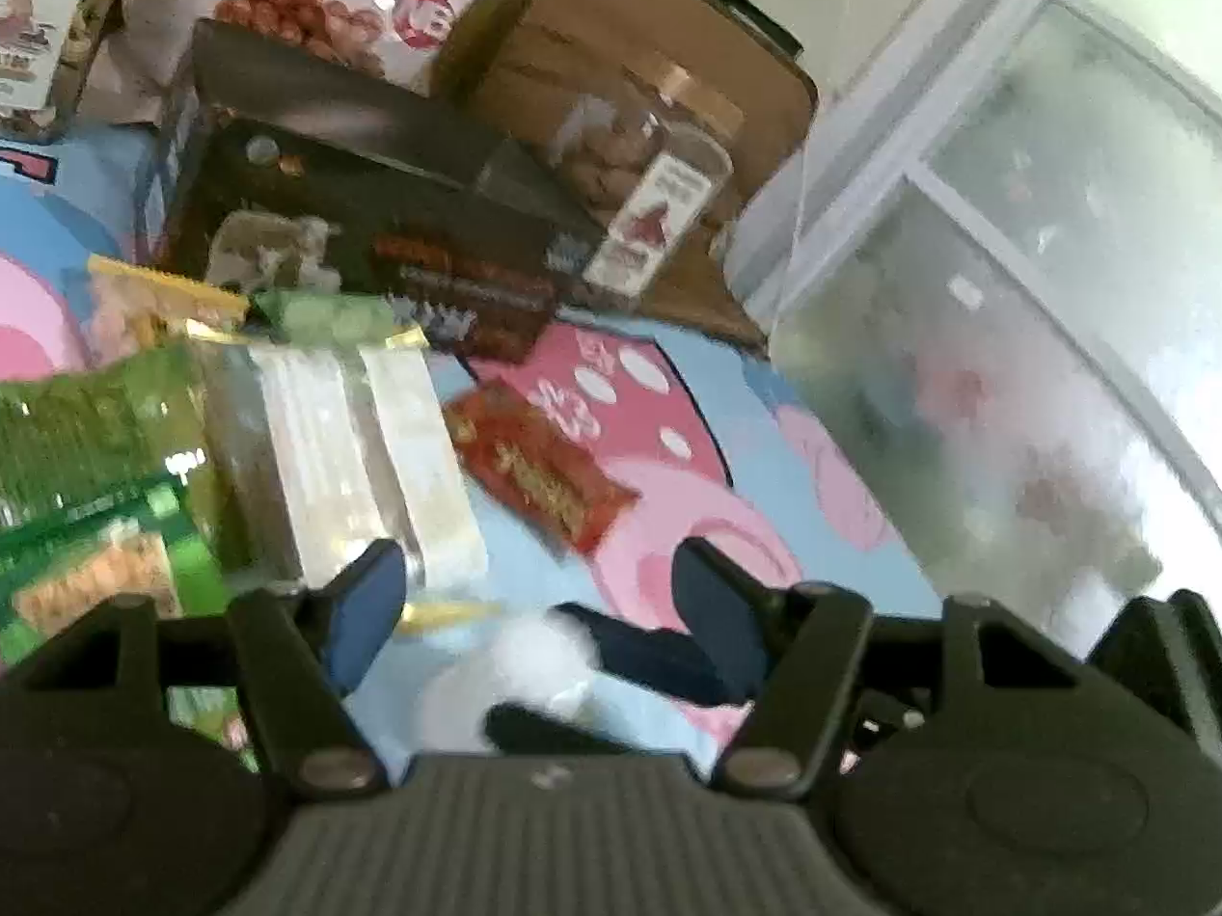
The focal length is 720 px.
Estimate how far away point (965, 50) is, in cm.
59.7
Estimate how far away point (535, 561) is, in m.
0.271
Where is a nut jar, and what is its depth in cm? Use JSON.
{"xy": [640, 151], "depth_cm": 42.2}
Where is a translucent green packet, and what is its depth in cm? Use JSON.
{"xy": [40, 574], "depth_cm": 12.3}
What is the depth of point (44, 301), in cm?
21.0
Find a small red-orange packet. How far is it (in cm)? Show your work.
Location: (507, 444)
Opposite edges: (452, 400), (607, 529)
Apparent size = sqrt((607 - 452)^2 + (529 - 400)^2) = 202 px
True size ≈ 8.8 cm
Depth = focal length * true size / apparent size = 720 * 8.8 / 202 = 31.4 cm
